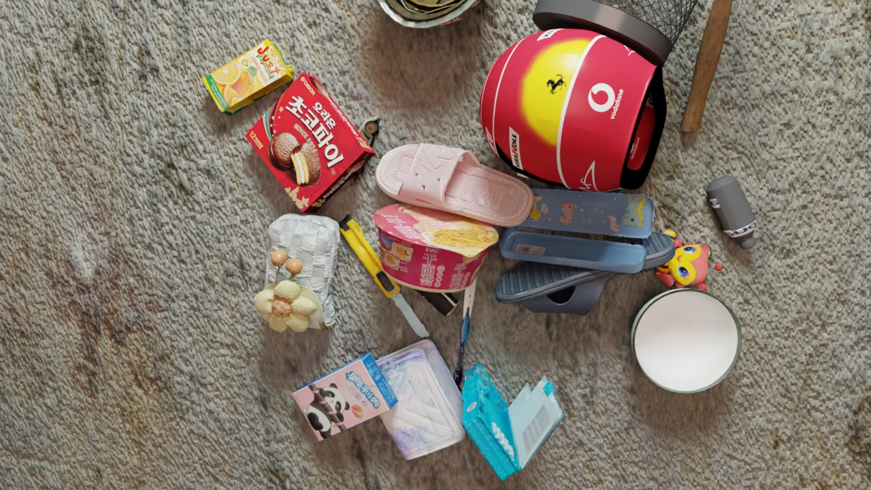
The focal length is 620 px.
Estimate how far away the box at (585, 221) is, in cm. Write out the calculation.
Endpoints: (501, 235), (646, 254)
Real span ≈ 21.1 cm
Span in the image = √((646 - 501)² + (254 - 235)²) = 146 px
Depth = focal length × real span / span in the image = 620 × 21.1 / 146 = 89.6 cm
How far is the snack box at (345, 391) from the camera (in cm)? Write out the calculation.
Endpoints: (306, 421), (386, 379)
Real span ≈ 13.7 cm
Span in the image = √((386 - 306)² + (421 - 379)²) = 90 px
Depth = focal length × real span / span in the image = 620 × 13.7 / 90 = 94.4 cm
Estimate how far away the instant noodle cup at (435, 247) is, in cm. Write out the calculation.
Endpoints: (374, 213), (496, 243)
Real span ≈ 17.9 cm
Span in the image = √((496 - 374)² + (243 - 213)²) = 126 px
Depth = focal length × real span / span in the image = 620 × 17.9 / 126 = 88.1 cm
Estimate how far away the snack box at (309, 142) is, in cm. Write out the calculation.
Endpoints: (274, 102), (342, 186)
Real span ≈ 15.8 cm
Span in the image = √((342 - 274)² + (186 - 102)²) = 108 px
Depth = focal length × real span / span in the image = 620 × 15.8 / 108 = 90.7 cm
